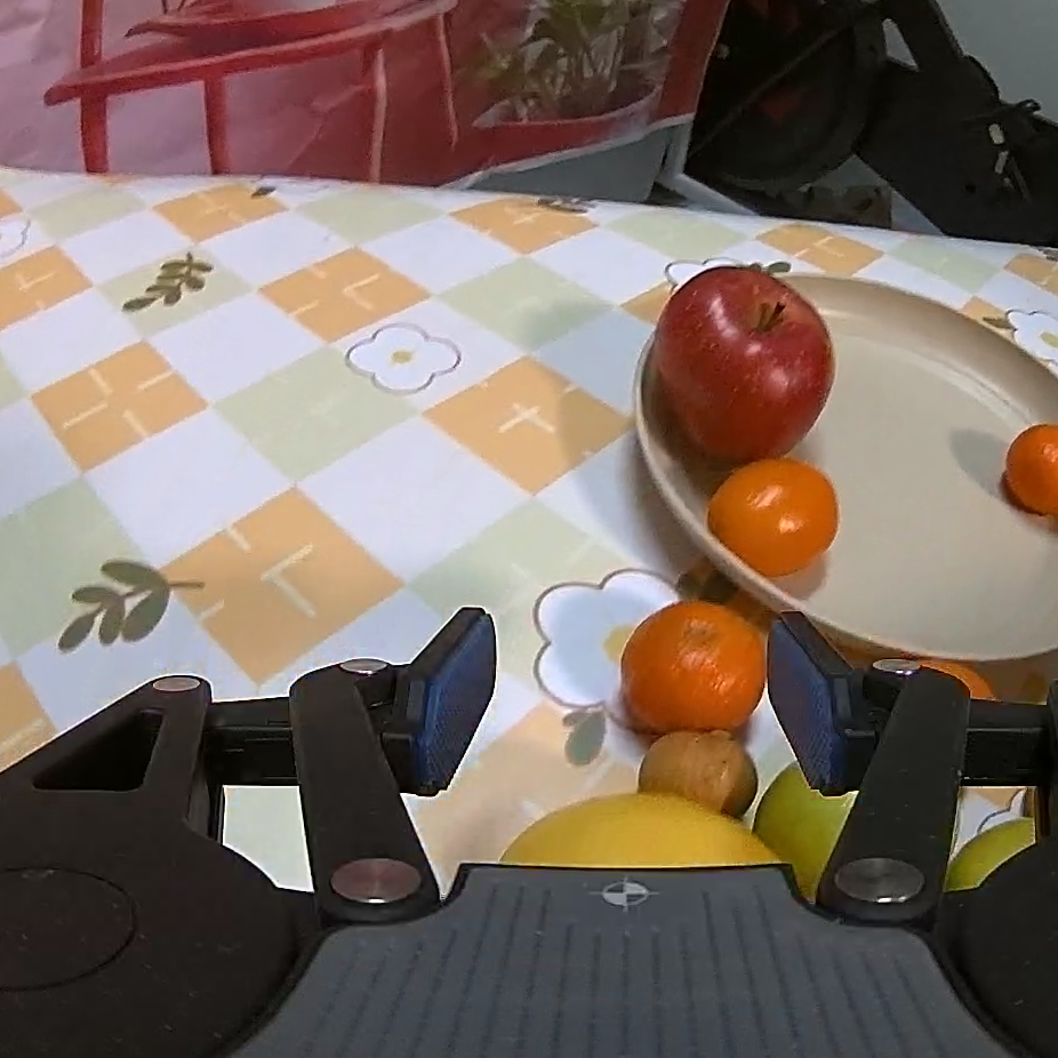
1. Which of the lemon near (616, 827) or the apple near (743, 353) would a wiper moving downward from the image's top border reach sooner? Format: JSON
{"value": "the apple"}
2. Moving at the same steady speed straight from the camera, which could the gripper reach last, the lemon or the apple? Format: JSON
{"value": "the apple"}
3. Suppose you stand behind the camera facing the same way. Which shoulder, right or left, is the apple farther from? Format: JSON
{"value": "left"}
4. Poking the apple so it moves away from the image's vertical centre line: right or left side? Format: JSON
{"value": "left"}
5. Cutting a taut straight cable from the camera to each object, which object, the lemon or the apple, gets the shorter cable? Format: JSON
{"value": "the lemon"}
